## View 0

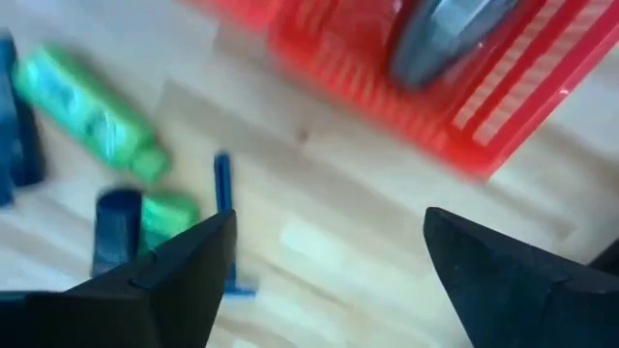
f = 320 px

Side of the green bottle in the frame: left.
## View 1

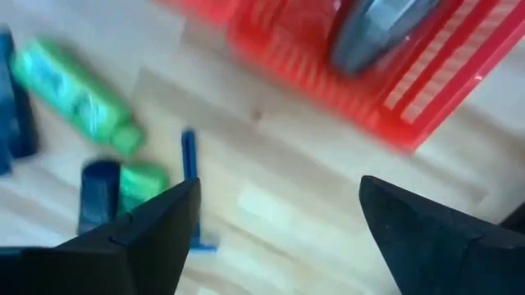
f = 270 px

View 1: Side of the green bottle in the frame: left.
